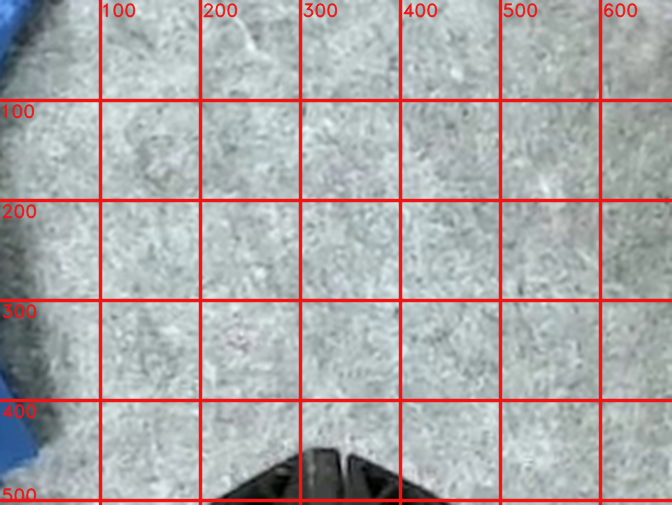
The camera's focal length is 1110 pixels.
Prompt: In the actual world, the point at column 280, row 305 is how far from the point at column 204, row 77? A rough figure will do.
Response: About 2 inches

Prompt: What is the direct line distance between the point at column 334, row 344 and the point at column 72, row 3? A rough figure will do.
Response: About 3 inches

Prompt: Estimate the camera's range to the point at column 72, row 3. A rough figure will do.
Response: About 9 inches

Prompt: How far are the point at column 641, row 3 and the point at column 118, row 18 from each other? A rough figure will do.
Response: About 4 inches

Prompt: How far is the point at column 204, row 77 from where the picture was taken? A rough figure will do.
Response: About 9 inches

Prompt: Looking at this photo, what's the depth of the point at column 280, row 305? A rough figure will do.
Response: About 9 inches

